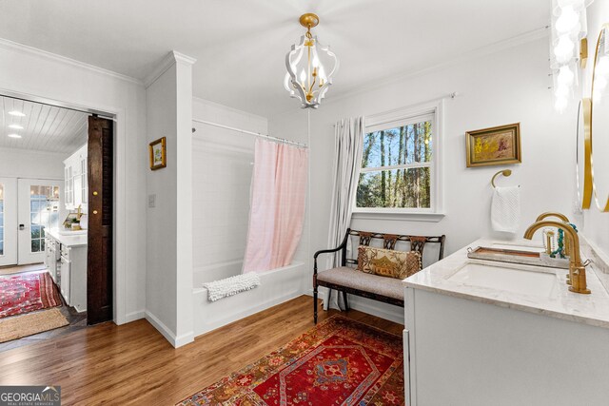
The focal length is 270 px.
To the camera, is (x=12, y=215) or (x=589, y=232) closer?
(x=589, y=232)

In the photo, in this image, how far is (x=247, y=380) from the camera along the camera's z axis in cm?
184

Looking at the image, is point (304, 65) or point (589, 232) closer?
point (589, 232)

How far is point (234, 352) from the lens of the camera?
2.21 metres

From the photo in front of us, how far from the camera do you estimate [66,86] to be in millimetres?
2436

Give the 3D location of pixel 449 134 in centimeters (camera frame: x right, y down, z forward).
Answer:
(132, -62, 249)

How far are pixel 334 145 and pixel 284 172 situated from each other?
2.24 feet

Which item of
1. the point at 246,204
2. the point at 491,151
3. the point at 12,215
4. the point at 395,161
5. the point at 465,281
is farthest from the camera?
the point at 12,215

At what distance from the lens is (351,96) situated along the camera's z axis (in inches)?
125

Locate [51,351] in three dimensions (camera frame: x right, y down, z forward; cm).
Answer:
(-202, 119, 219)

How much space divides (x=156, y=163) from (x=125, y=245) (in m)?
0.92

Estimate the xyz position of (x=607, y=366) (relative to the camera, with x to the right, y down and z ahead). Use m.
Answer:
(0.83, 0.45, 0.75)

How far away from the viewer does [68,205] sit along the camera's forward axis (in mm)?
4930

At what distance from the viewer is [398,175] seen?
294 centimetres

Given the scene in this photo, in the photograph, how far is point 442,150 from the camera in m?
2.51

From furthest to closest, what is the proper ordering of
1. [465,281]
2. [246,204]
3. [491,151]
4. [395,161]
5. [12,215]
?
[12,215], [246,204], [395,161], [491,151], [465,281]

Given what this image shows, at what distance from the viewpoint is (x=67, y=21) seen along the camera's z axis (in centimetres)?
192

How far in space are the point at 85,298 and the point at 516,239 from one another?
4.37 m

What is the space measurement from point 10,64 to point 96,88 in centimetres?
56

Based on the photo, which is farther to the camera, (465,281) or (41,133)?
(41,133)

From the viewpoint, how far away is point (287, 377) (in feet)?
6.17

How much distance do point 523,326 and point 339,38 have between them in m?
2.16

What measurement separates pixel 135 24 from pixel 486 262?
2756mm
